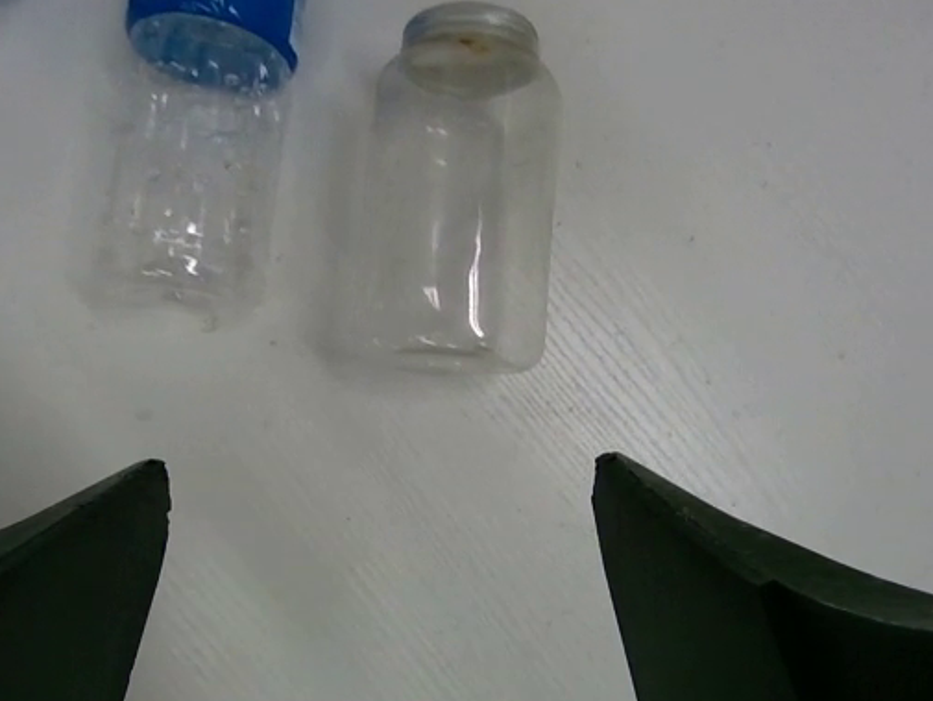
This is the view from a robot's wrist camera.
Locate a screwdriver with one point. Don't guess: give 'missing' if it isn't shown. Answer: missing
Locate an unlabelled bottle and estimate the distance from the camera (mm). Don't guess: give 'missing' if it isn't shown. Answer: (449, 208), 314 millimeters
